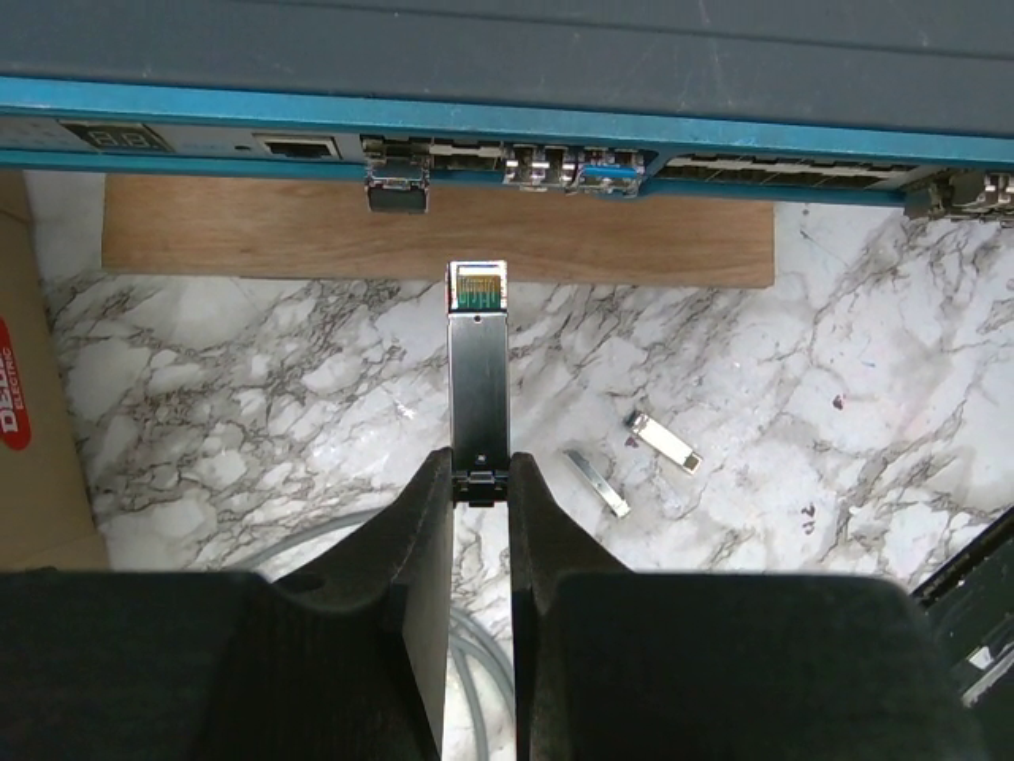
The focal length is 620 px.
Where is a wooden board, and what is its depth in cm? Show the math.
Location: (170, 225)
Edge pixels: (105, 223), (772, 244)
Span in pixels = sqrt((772 - 105)**2 + (244 - 223)**2) = 667 px
Physical span ~ 43.6 cm
Depth = focal length * physical span / span in pixels = 620 * 43.6 / 667 = 40.5 cm
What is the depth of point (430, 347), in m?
0.41
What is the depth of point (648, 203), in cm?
41.7
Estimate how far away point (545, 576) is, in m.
0.08
